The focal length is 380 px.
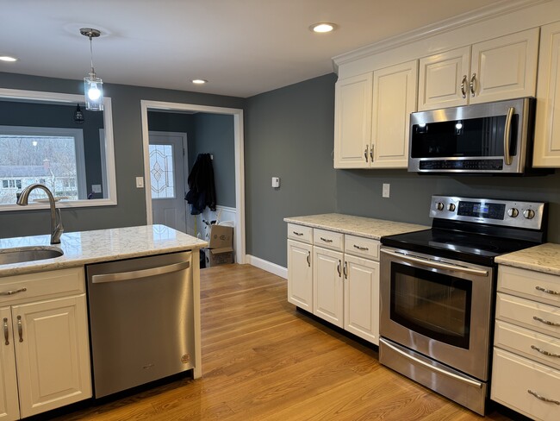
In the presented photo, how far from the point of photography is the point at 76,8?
89.5 inches

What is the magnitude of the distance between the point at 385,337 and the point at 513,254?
3.41 ft

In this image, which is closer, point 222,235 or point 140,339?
point 140,339

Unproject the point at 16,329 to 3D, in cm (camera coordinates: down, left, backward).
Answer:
(60, 132, -191)

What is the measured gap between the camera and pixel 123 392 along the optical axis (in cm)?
233

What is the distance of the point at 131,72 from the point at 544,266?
3765 mm

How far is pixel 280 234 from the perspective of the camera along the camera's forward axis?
15.7 ft

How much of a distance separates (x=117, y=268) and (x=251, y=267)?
3162 mm

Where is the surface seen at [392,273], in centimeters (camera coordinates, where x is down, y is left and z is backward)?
(42, -75, -256)

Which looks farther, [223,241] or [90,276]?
[223,241]

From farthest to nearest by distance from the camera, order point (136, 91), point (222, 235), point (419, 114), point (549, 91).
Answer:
point (222, 235) > point (136, 91) > point (419, 114) > point (549, 91)

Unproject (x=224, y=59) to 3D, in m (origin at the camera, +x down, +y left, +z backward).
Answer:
(-1.32, 0.48, -3.33)

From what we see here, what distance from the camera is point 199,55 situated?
3.24 meters

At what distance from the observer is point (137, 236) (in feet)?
8.61

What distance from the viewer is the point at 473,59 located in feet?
7.76

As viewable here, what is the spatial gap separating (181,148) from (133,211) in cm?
269

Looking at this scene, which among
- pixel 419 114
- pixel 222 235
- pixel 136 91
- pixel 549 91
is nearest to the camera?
pixel 549 91

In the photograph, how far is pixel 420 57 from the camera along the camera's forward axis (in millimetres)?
2676

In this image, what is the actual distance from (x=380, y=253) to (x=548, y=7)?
5.48 ft

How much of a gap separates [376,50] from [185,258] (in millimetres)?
2117

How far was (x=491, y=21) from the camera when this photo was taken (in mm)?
2268

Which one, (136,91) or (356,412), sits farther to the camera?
(136,91)

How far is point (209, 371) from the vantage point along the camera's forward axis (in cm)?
262
